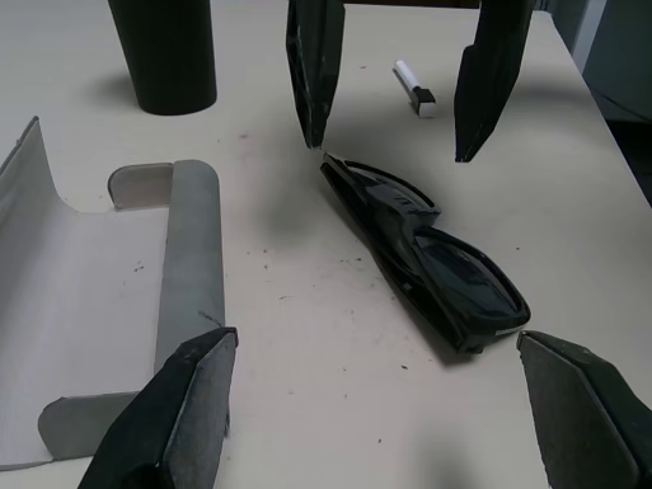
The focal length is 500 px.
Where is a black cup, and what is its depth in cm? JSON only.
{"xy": [162, 18], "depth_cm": 31.6}
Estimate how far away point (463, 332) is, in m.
0.182
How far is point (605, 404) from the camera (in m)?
0.083
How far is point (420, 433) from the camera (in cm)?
16.4
